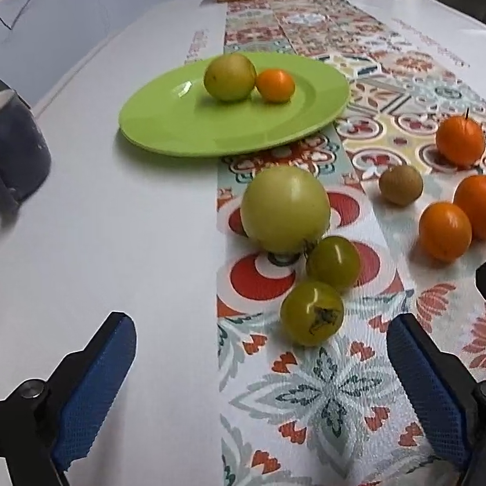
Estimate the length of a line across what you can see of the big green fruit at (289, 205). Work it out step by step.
Actual size ≈ 4.6 cm
Opposite edges: (258, 243), (314, 176)
Size in the image = √((314 - 258)² + (243 - 176)²) = 87 px
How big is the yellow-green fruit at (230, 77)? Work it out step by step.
Actual size ≈ 4.7 cm
Opposite edges: (204, 77), (256, 77)
Size in the image = 256 - 204 = 52 px
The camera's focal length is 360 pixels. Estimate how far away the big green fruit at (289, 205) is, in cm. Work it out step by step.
Distance from the camera = focal length × actual size / size in the image = 360 × 4.6 / 87 = 19.0 cm
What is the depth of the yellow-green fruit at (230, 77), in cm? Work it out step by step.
Distance from the camera = focal length × actual size / size in the image = 360 × 4.7 / 52 = 32.5 cm
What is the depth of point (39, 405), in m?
0.062
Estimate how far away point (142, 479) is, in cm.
11.8
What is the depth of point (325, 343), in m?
0.161
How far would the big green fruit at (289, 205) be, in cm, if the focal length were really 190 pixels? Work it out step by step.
Distance from the camera = focal length × actual size / size in the image = 190 × 4.6 / 87 = 10.0 cm
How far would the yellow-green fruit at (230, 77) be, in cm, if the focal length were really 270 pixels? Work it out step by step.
Distance from the camera = focal length × actual size / size in the image = 270 × 4.7 / 52 = 24.4 cm
